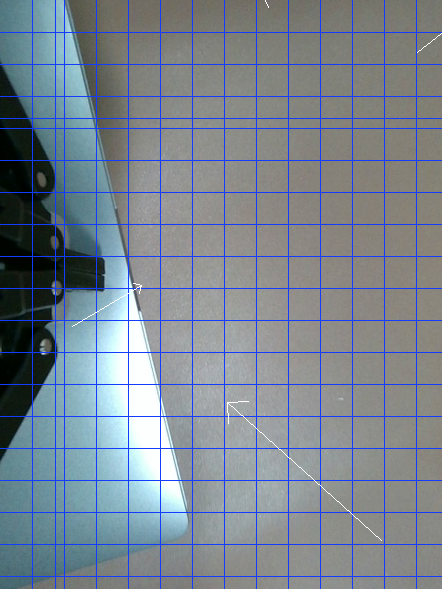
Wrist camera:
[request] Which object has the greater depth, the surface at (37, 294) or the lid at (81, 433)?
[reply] The lid at (81, 433)
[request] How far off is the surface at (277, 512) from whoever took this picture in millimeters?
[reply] About 219 millimeters
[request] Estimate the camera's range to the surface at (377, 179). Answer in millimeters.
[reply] About 214 millimeters
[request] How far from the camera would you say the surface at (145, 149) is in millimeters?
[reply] About 189 millimeters
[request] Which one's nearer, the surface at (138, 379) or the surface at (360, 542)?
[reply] The surface at (138, 379)
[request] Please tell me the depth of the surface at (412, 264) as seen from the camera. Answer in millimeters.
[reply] About 222 millimeters
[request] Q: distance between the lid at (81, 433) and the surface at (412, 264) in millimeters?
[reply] About 219 millimeters
